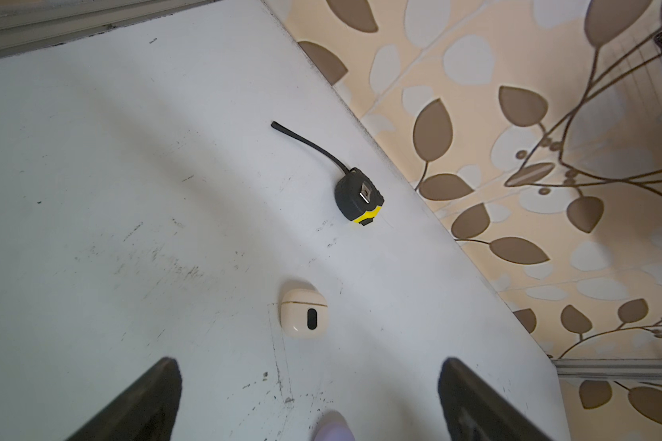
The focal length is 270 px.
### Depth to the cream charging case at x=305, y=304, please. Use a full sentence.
Along the camera's viewing axis, the cream charging case at x=305, y=304 is 27.1 centimetres out.

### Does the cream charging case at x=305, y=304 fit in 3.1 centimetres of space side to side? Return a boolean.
False

